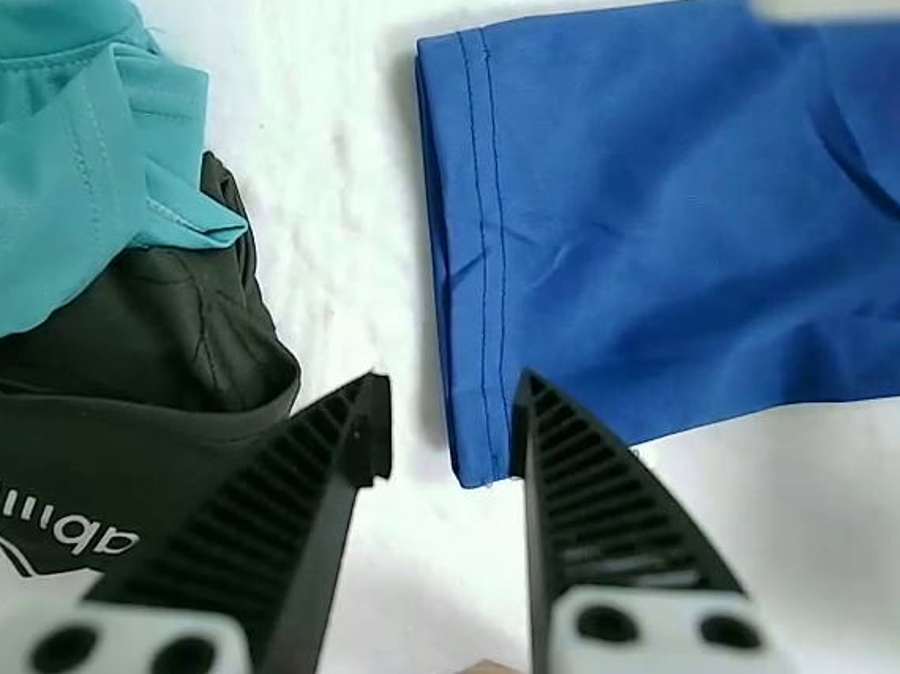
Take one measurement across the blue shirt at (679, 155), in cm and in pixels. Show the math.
Real span ~ 14.0 cm
Edges: (665, 3), (706, 423)
Span in pixels = sqrt((706 - 665)**2 + (423 - 3)**2) = 422 px
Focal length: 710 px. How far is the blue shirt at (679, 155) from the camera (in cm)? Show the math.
Distance = focal length * real span / span in pixels = 710 * 14.0 / 422 = 23.6 cm
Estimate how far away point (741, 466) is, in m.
0.265
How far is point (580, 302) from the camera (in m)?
0.251
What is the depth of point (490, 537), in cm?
27.7
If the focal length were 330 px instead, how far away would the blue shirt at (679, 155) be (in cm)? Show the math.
Distance = focal length * real span / span in pixels = 330 * 14.0 / 422 = 10.9 cm
